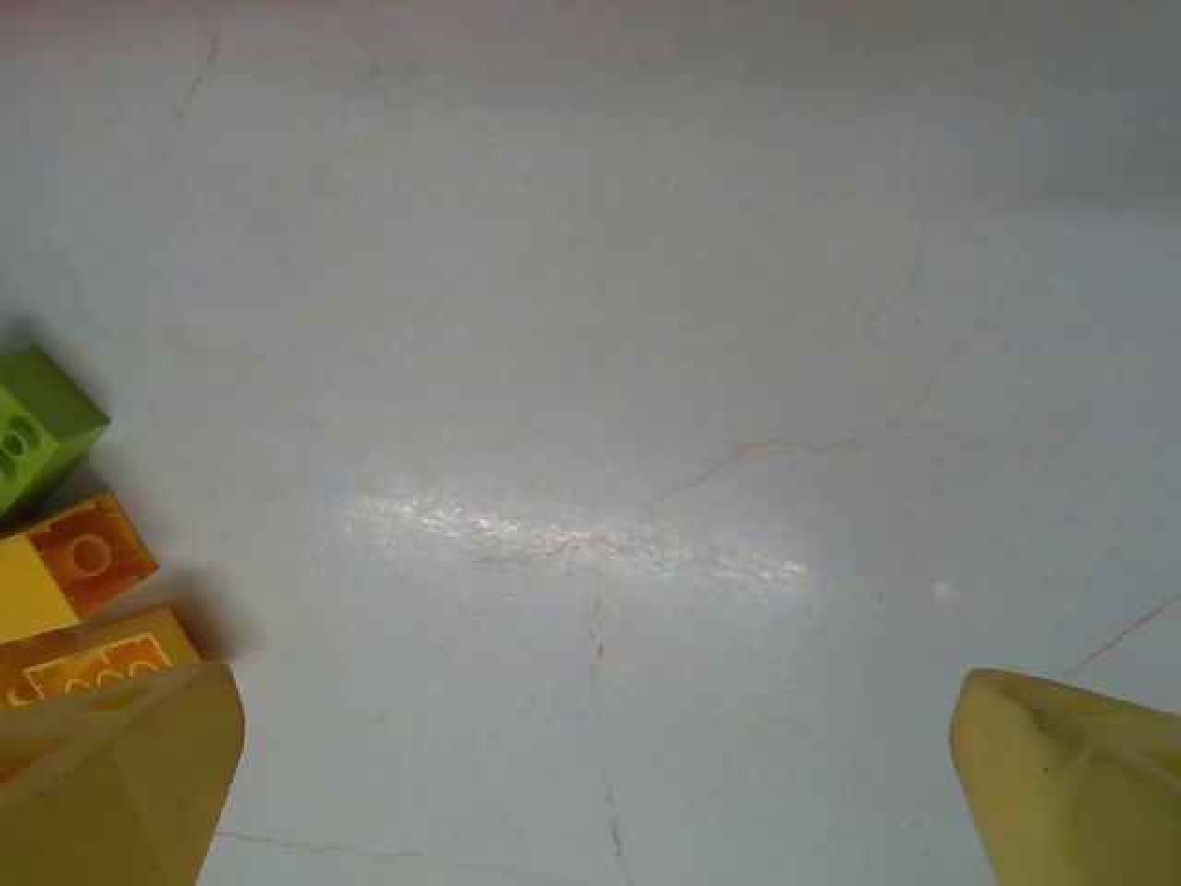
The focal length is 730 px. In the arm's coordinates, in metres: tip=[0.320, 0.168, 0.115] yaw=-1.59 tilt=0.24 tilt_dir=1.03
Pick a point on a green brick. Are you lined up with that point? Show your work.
Green brick: at (50, 423)
Where the gripper would land: (678, 446)
Gap right in the picture: about -0.182 m
Gap up in the picture: about -0.002 m
Picture right, in the arm's axes = (cos(yaw), sin(yaw)) = (cos(-1.59), sin(-1.59)) = (-0.019, -1.000)
Picture up, in the arm's axes = (-sin(yaw), cos(yaw)) = (1.000, -0.019)
Move = gap right * picture right + gap up * picture up = -0.182 * (-0.019, -1.000) + (-0.002) * (1.000, -0.019) = (0.001, 0.182) m
Goal = tip + move = (0.320, 0.168) + (0.001, 0.182) = (0.321, 0.350) m
Length of the move = sqrt(0.001^2 + 0.182^2) = 0.182 m
Lined up (within 0.02 m)? 0.182 >= 0.02, so no
